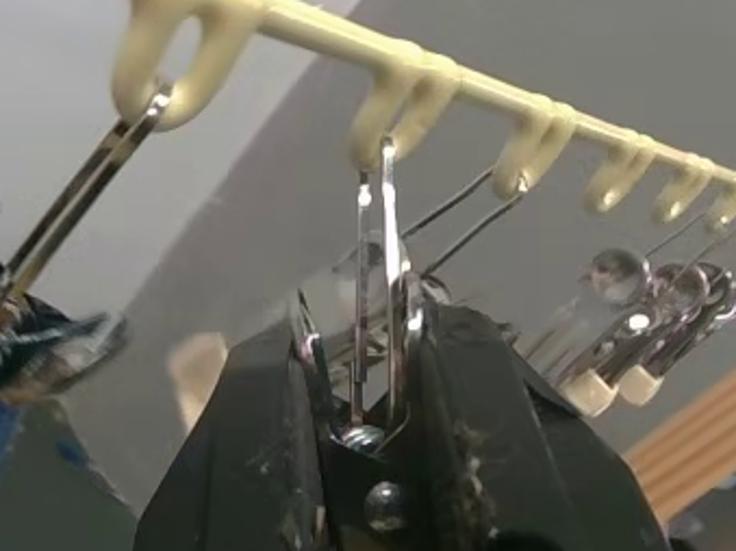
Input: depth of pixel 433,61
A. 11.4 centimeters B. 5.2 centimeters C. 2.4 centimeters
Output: A
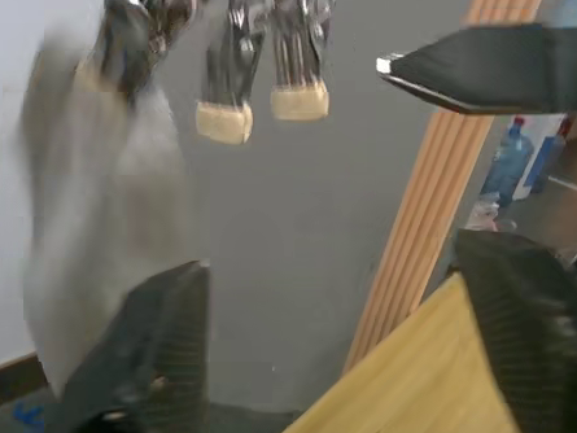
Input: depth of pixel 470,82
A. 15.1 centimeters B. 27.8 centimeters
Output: A
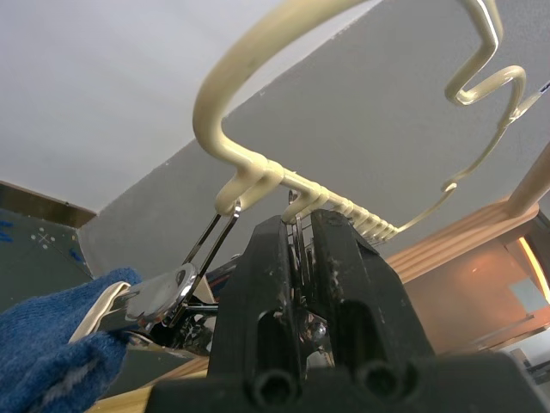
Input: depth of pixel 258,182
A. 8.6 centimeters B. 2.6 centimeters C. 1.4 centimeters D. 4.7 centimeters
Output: A
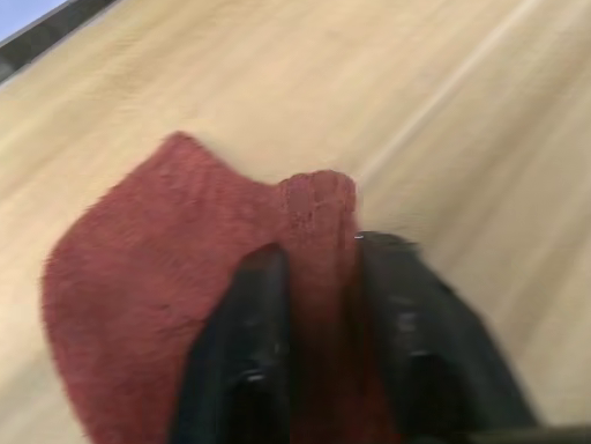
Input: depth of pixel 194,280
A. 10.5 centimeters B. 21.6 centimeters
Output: A
